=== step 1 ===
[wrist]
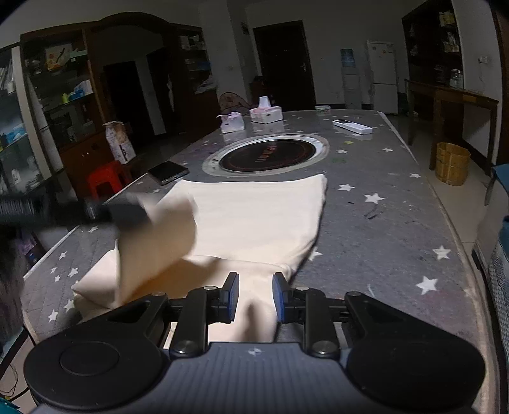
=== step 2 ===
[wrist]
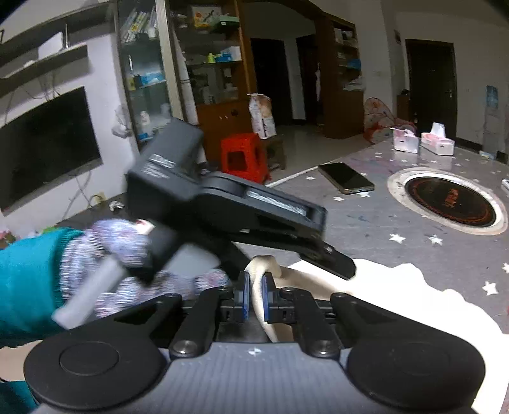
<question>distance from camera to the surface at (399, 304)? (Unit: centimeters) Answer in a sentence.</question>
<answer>It's 18.7 centimetres away.</answer>
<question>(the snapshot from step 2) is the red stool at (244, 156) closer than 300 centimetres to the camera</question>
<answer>yep</answer>
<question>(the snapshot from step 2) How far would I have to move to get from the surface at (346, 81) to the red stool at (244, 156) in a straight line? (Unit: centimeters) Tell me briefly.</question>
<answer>Straight line: 271.3 centimetres.</answer>
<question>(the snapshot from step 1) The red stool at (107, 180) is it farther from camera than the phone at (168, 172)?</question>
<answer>yep</answer>
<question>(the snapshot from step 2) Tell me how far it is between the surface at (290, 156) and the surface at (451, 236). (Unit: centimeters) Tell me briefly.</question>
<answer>281.1 centimetres or so.</answer>
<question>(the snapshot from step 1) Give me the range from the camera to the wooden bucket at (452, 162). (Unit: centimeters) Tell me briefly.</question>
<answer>Around 133.3 centimetres.</answer>
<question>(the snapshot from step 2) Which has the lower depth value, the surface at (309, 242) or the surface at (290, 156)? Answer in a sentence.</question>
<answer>The surface at (309, 242) is nearer the lens.</answer>
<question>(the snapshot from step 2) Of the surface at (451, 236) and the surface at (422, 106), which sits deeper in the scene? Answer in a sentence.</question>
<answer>That would be the surface at (422, 106).</answer>
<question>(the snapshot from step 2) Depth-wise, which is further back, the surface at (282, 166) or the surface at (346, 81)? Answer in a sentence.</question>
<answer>That's the surface at (346, 81).</answer>
